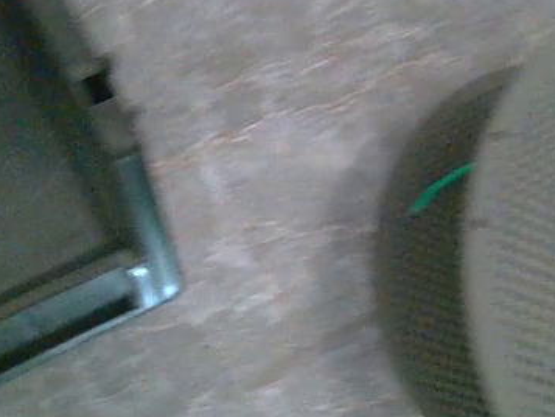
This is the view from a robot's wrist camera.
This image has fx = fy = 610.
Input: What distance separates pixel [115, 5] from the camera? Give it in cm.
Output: 23.3 centimetres
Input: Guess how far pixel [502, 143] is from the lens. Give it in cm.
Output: 19.3 centimetres
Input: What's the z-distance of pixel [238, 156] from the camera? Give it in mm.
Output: 239 millimetres
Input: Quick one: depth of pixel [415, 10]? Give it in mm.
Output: 273 millimetres
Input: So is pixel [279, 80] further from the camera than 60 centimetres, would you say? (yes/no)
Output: no
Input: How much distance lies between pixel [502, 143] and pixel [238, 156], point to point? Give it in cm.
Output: 9.8 centimetres
